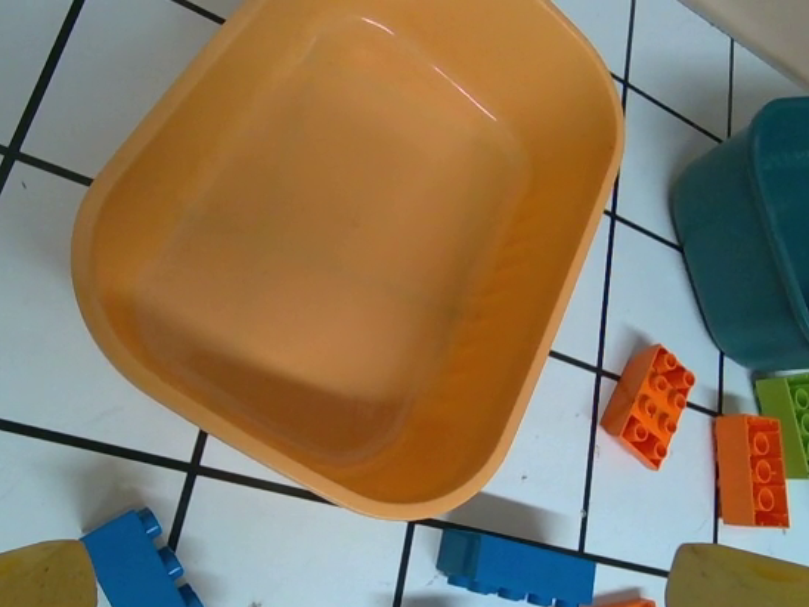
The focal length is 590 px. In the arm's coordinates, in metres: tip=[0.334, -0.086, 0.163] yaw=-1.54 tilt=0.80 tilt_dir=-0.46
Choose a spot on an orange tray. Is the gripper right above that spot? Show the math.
Orange tray: at (331, 247)
Spot straight below the gripper: (209, 524)
Offset right in the image ≈ 0.048 m
Offset up in the image ≈ 0.123 m
Image right, in the arm's axes = (cos(yaw), sin(yaw)) = (cos(-1.54), sin(-1.54)) = (0.031, -1.000)
Image up, in the arm's axes = (-sin(yaw), cos(yaw)) = (1.000, 0.031)
Move = offset right × image right + offset up × image up = 0.048 × (0.031, -1.000) + 0.123 × (1.000, 0.031) = (0.124, -0.044) m
New position = tip + move = (0.334, -0.086) + (0.124, -0.044) = (0.458, -0.130) m
Length of the move = √(0.124² + (-0.044)²) = 0.132 m
Lined up (within 0.02 m)? 0.132 ≥ 0.02, so no
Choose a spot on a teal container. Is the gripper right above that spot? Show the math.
Teal container: at (761, 206)
Spot straight below the gripper: (209, 524)
Offset right in the image ≈ 0.267 m
Offset up in the image ≈ 0.161 m
Image right, in the arm's axes = (cos(yaw), sin(yaw)) = (cos(-1.54), sin(-1.54)) = (0.031, -1.000)
Image up, in the arm's axes = (-sin(yaw), cos(yaw)) = (1.000, 0.031)
Move = offset right × image right + offset up × image up = 0.267 × (0.031, -1.000) + 0.161 × (1.000, 0.031) = (0.169, -0.262) m
New position = tip + move = (0.334, -0.086) + (0.169, -0.262) = (0.503, -0.348) m
Length of the move = √(0.169² + (-0.262)²) = 0.312 m
Lined up (within 0.02 m)? 0.312 ≥ 0.02, so no
